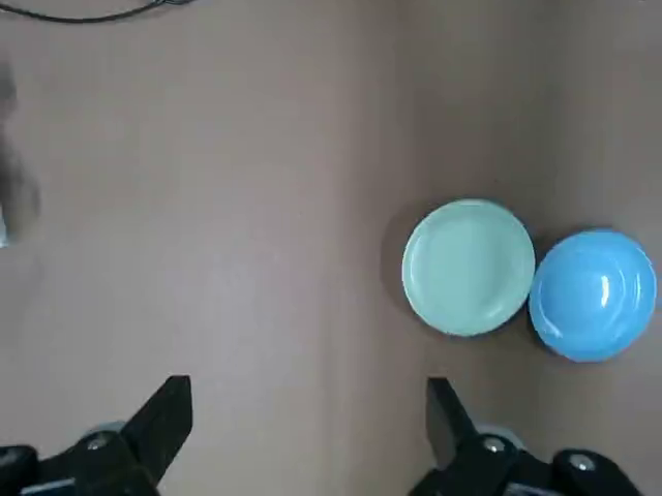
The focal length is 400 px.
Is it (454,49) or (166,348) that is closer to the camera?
(454,49)

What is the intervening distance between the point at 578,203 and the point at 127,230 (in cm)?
67.0

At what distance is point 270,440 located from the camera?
2.057ft

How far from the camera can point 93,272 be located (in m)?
0.586

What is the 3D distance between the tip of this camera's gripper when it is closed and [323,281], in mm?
444

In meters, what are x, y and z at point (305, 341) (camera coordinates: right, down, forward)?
(-0.041, 0.133, 0.610)

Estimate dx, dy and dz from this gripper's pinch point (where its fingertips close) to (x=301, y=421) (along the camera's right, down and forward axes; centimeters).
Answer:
(-4.1, 21.1, 46.9)

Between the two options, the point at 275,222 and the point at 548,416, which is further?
the point at 548,416

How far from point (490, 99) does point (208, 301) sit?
508 mm

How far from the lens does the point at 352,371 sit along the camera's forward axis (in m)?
0.618

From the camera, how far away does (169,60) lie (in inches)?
21.83

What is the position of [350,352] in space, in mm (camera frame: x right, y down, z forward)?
(26, 152, 614)

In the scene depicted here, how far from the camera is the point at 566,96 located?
22.81 inches

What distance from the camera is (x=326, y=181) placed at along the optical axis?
58.2 cm

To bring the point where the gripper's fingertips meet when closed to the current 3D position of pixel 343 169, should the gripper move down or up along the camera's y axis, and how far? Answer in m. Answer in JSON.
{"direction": "up", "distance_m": 0.172}

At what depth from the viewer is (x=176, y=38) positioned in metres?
0.551

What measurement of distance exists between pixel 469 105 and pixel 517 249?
221 millimetres

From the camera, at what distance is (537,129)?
0.584m

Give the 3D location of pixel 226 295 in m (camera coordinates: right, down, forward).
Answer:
(-0.159, 0.061, 0.597)

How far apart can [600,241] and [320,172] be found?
1.397 ft

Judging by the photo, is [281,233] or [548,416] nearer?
[281,233]

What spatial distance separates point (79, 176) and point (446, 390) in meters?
0.615

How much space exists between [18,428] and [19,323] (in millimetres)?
165

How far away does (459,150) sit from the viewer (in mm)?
584

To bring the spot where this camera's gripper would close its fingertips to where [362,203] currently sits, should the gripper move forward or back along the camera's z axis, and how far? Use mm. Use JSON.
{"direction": "forward", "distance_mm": 432}
